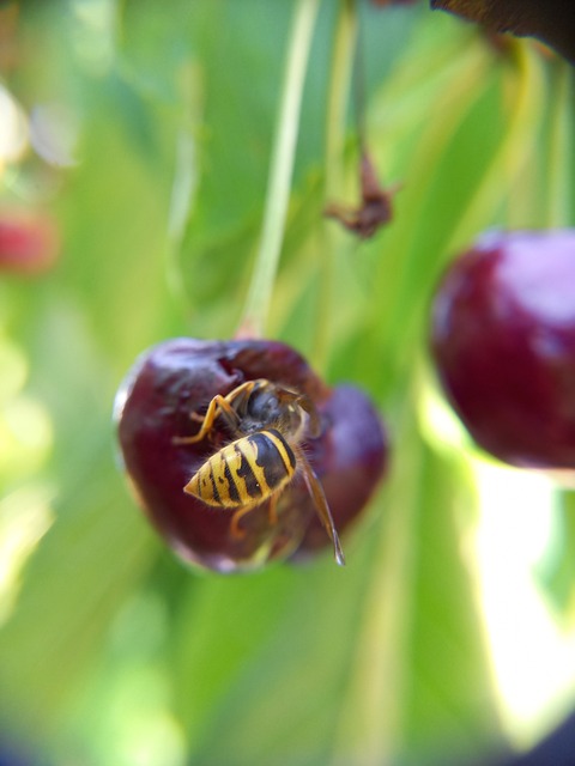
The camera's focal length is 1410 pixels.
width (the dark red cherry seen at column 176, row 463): 0.019 m
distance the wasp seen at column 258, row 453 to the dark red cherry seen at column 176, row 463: 0.008 m
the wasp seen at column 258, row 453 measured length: 0.015 m
